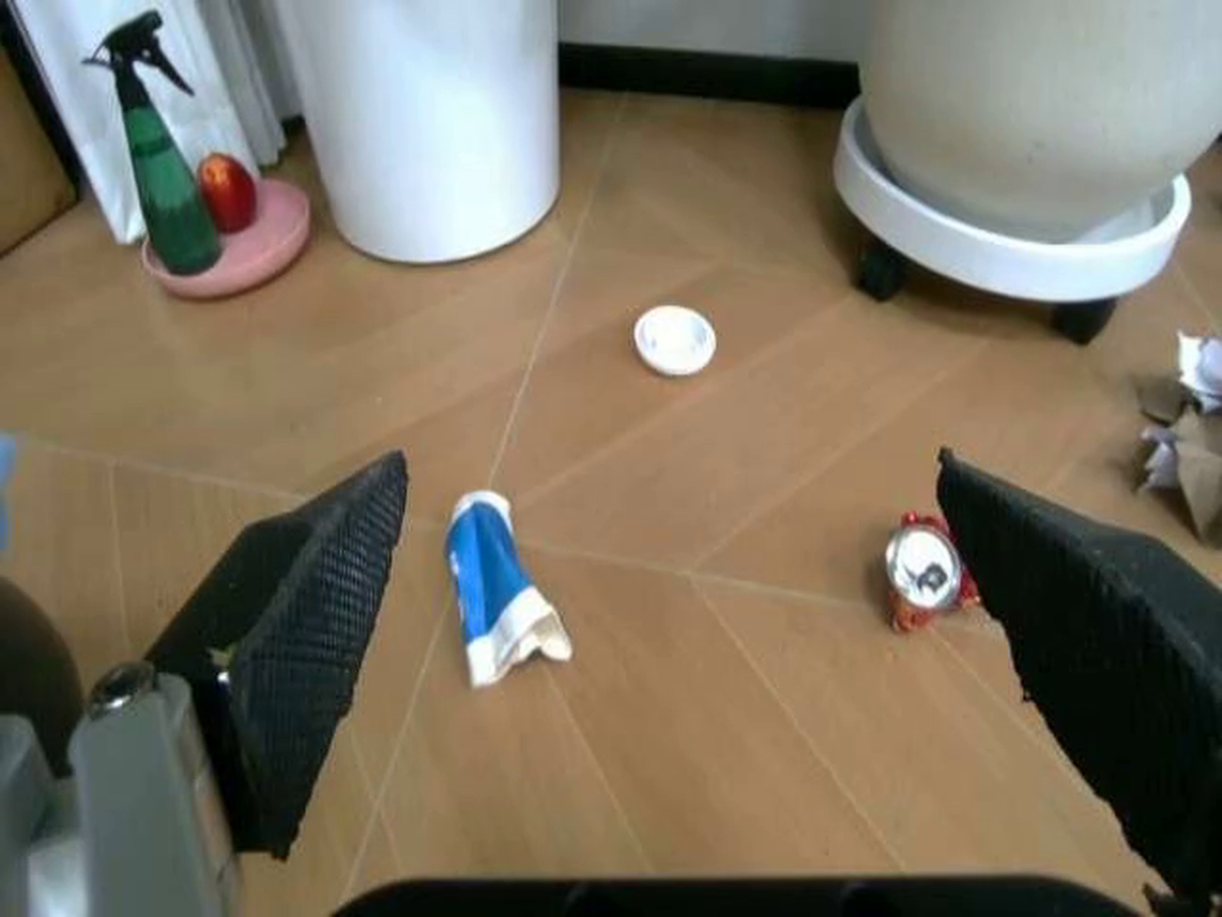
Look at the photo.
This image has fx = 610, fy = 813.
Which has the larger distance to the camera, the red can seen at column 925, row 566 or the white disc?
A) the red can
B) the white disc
B
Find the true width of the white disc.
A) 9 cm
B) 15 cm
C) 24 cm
A
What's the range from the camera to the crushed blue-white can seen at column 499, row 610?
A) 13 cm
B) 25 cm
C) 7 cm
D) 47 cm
D
